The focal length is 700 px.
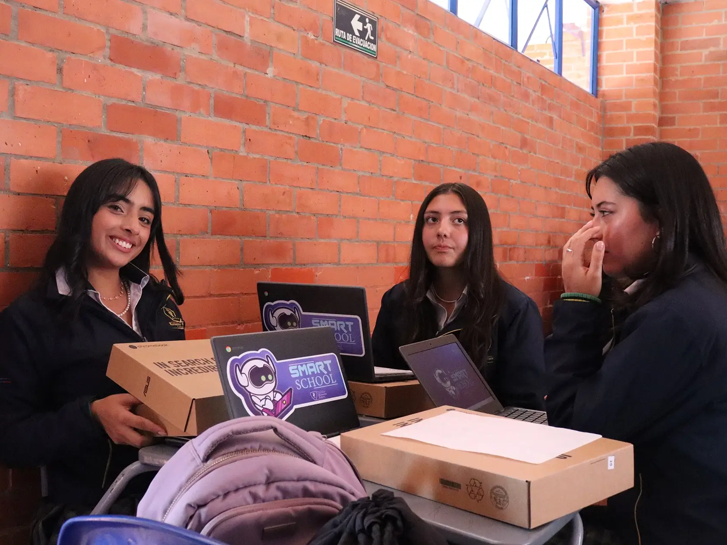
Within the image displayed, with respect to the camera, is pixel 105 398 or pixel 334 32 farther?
pixel 334 32

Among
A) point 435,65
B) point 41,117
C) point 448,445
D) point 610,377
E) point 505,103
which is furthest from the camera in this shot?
point 505,103

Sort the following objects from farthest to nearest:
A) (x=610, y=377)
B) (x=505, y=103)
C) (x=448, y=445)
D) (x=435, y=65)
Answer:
(x=505, y=103) > (x=435, y=65) > (x=610, y=377) > (x=448, y=445)

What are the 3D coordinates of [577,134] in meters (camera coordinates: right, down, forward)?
(1.44, -0.93, 4.73)

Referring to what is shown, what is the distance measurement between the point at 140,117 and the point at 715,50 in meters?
4.52

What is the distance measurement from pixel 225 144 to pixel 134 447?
1.05 m

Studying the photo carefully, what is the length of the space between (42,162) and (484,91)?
8.13 ft

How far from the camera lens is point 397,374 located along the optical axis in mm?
1803

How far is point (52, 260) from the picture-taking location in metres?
1.68

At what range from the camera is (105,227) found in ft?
5.71

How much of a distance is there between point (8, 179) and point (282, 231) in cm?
97

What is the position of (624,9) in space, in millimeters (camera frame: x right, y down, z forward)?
(1860, -1875, 5005)

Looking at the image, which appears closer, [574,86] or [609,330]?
[609,330]

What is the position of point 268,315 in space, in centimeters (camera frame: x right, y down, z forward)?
(-26, 11, 187)

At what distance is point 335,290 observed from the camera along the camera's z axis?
1.70 metres

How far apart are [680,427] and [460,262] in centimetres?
109

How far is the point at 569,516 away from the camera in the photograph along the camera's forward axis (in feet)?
3.56

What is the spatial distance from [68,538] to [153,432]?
2.04ft

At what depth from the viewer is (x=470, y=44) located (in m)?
3.50

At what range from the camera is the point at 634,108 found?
16.6 feet

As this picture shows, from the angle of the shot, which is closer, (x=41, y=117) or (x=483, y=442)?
(x=483, y=442)

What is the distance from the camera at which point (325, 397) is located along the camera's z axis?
1.47 m

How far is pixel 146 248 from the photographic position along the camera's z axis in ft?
6.26
